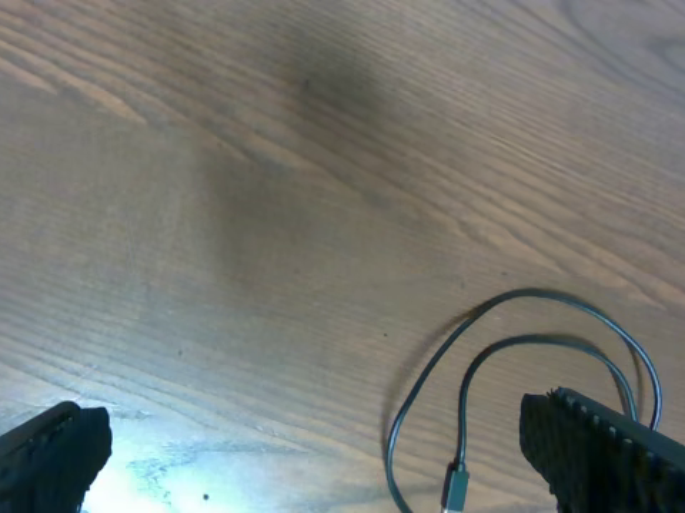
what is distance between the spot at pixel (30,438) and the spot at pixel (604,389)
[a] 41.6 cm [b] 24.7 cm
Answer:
a
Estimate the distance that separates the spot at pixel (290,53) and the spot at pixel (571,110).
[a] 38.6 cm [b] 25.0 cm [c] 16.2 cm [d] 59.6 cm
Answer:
b
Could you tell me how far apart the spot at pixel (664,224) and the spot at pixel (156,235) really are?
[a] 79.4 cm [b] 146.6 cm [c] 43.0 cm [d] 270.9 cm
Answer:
c
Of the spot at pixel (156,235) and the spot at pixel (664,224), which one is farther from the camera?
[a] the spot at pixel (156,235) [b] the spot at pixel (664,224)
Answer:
b
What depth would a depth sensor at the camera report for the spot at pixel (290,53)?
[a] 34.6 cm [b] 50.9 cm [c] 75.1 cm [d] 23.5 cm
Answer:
a
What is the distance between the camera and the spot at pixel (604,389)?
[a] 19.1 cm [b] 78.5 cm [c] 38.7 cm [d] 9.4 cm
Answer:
c
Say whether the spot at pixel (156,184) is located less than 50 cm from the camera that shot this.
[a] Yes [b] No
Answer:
a
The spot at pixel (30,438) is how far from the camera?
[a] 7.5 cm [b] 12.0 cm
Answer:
a
